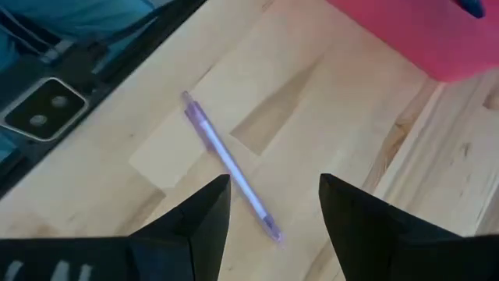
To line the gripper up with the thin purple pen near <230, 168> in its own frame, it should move 3.0cm left and 3.7cm down.
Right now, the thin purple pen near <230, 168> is 10.1cm from the gripper tips.
